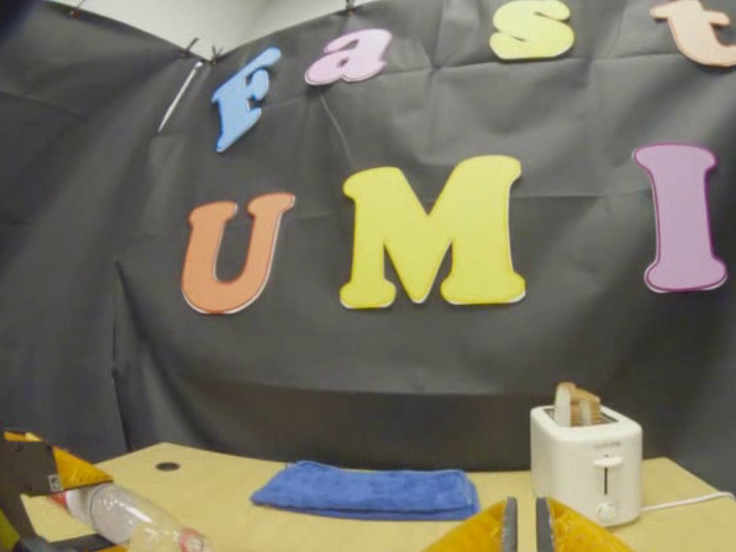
> Is the spot at pixel (402, 187) less than 1 meter out from the lens?
Yes
> Find the distance between the spot at pixel (412, 21) and the camera. Measure in meters. Just the number.
0.980
> The spot at pixel (498, 158) — depth? Measure in meters. Just the number.
0.785
